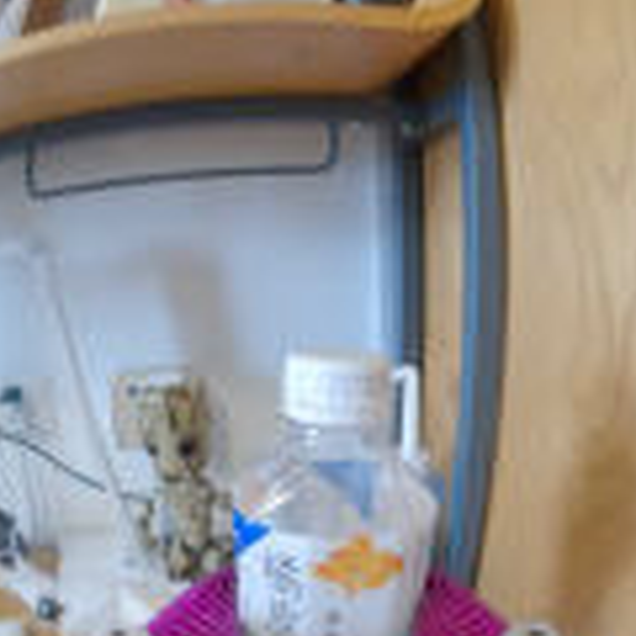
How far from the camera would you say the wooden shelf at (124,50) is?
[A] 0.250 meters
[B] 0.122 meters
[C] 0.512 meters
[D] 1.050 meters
[A] 0.250 meters
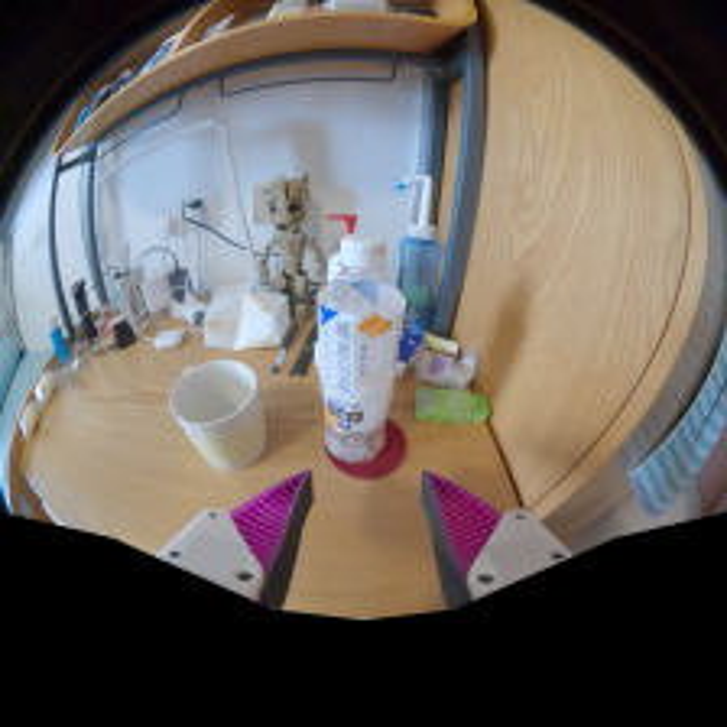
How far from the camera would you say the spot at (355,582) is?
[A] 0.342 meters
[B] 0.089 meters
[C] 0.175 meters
[C] 0.175 meters
